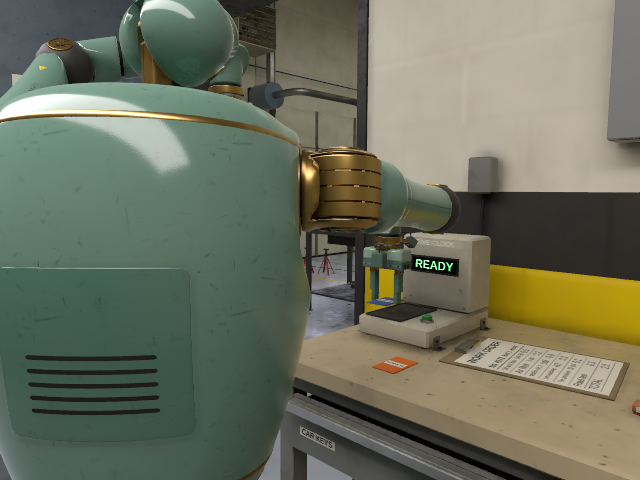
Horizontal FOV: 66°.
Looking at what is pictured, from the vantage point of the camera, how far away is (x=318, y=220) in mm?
623

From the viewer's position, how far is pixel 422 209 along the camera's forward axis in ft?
2.519

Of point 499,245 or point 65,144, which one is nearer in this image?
point 65,144

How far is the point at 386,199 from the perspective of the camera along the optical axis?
0.651 m

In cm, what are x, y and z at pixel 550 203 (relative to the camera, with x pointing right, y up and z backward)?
(59.5, 9.4, -127.8)

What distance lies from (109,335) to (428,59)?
1.330 m

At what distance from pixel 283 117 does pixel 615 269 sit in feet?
25.166

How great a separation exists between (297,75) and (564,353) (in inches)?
324.51

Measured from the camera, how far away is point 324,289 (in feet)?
17.154

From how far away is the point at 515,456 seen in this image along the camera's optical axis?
723mm

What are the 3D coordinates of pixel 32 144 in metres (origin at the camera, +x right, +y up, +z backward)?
(-0.265, 0.088, -0.457)

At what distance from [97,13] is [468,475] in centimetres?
216.6

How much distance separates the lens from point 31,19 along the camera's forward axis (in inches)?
75.65

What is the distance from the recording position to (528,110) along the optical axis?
130.1 centimetres

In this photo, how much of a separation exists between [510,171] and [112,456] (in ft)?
3.921

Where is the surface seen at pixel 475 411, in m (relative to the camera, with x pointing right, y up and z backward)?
(0.252, -0.278, -0.804)

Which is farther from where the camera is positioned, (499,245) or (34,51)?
(34,51)

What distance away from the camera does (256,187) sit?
1.641 ft

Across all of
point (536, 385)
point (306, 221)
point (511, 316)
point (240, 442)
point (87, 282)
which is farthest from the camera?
point (511, 316)

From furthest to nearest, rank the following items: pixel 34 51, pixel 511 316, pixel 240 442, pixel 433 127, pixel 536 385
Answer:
pixel 34 51 > pixel 433 127 > pixel 511 316 > pixel 536 385 > pixel 240 442

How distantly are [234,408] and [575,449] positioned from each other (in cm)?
49.2

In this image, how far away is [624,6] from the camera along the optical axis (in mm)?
1058

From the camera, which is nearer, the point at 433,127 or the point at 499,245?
the point at 499,245
